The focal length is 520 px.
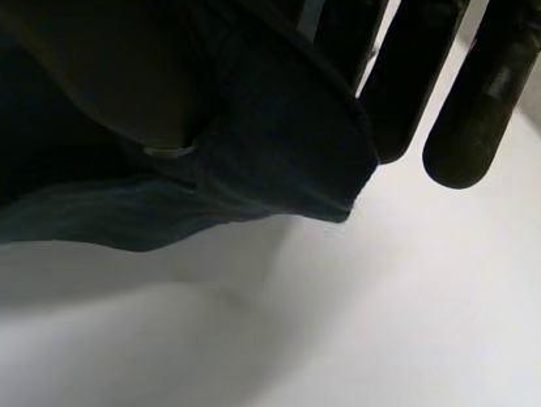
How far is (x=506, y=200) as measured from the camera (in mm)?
447

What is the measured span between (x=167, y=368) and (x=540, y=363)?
0.257 m

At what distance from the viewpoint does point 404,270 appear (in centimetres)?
32.3

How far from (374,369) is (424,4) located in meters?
0.196

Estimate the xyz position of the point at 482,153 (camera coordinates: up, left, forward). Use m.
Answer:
(0.012, -0.051, 0.120)

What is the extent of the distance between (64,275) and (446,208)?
0.911 feet

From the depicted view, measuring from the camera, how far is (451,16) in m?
0.129

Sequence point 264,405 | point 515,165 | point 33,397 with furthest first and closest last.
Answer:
point 515,165 > point 264,405 > point 33,397

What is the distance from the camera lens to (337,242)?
0.307m

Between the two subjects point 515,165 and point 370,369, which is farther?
point 515,165

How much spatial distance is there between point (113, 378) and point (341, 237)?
156 mm

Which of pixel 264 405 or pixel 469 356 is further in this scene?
pixel 469 356

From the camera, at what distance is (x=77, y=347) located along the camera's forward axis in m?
0.203

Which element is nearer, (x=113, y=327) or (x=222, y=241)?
(x=113, y=327)

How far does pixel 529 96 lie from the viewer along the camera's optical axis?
0.592 metres

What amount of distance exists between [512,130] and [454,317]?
0.318 m

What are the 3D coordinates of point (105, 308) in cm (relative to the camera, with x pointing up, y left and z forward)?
(-4.2, 6.7, 21.7)

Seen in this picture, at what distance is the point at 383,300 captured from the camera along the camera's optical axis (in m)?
0.299

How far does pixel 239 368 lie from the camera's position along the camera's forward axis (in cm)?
23.2

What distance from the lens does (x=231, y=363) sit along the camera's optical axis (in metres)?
0.231

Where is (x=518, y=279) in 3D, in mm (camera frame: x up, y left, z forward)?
(-57, -187, 383)

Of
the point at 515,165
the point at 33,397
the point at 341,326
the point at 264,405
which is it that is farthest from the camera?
the point at 515,165

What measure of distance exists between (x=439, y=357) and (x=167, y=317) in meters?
0.161
